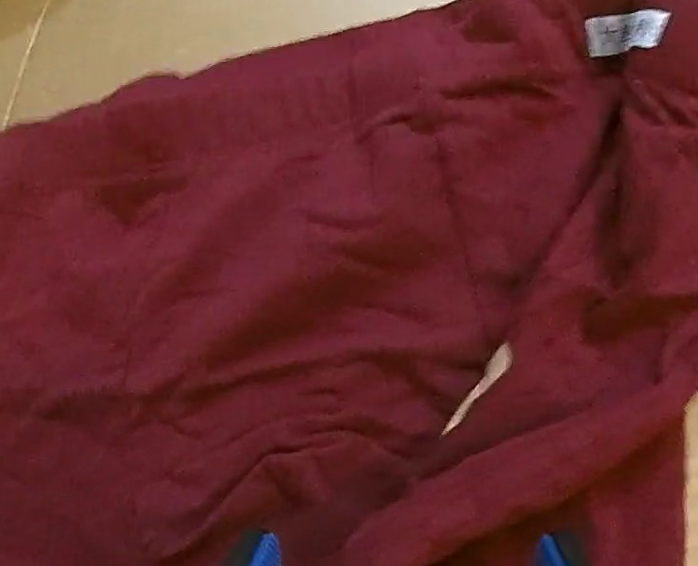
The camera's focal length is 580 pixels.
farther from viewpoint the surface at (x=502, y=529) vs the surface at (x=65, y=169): the surface at (x=65, y=169)
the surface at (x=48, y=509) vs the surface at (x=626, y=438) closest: the surface at (x=626, y=438)
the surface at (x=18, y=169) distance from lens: 22.5 cm
